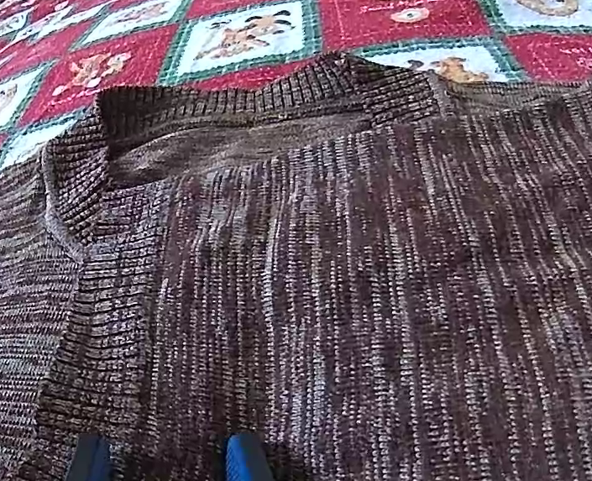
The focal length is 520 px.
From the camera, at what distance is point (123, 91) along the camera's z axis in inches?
8.80

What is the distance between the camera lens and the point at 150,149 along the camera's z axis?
212 millimetres

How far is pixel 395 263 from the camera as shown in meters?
0.13

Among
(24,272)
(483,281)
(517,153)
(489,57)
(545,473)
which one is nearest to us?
(545,473)

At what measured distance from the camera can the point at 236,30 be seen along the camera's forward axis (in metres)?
0.30

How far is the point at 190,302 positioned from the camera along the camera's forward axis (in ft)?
0.47

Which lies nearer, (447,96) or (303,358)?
(303,358)

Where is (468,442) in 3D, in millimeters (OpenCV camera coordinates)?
(37, 39, 95)

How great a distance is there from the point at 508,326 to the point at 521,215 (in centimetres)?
3.6

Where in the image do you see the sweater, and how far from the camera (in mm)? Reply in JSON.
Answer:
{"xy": [453, 282], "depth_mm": 124}

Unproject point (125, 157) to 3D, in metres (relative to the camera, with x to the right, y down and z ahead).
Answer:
(-0.071, -0.037, 0.210)

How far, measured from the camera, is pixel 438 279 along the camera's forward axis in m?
0.12

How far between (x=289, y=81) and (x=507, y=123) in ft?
0.35

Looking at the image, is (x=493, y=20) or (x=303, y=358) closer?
(x=303, y=358)

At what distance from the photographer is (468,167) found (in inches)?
5.98

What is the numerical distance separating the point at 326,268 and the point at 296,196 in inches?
1.34

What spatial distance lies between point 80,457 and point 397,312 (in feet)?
0.26

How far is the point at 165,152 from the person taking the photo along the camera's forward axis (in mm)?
207
